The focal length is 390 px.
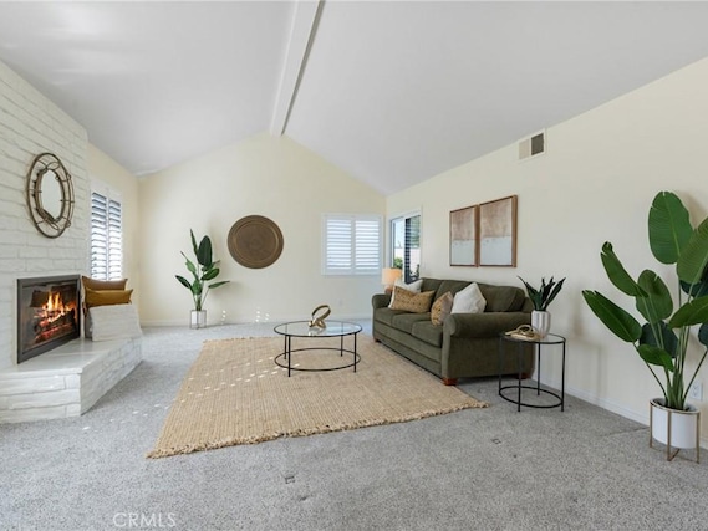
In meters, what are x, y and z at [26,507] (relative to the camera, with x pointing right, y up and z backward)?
(-1.43, -1.06, -1.78)

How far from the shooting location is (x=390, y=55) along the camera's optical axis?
3.55m

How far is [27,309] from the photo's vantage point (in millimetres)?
3114

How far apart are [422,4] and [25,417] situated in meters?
3.98

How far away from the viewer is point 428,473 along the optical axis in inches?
79.7

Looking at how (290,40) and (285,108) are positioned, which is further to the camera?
(285,108)

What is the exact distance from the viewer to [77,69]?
3185 millimetres

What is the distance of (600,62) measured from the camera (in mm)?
2615

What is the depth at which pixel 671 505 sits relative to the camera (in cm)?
173

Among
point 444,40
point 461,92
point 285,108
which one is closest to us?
point 444,40

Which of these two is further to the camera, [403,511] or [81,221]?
[81,221]

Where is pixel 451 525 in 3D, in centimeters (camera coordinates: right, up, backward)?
(41, -109, -163)

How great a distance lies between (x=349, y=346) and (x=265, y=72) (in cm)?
341

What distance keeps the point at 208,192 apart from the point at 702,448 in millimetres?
6842

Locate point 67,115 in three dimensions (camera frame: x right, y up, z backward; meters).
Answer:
(-2.68, 1.41, -3.80)

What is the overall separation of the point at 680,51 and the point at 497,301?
2.27 meters

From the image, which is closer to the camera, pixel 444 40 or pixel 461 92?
pixel 444 40

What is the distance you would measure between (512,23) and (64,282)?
4.27m

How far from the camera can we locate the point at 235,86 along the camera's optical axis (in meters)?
4.63

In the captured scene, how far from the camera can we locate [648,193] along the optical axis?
8.52ft

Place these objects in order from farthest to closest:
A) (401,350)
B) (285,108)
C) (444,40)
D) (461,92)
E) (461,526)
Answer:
(285,108)
(401,350)
(461,92)
(444,40)
(461,526)

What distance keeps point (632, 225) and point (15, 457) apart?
4.11 meters

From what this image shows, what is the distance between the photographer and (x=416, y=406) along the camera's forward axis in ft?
9.65
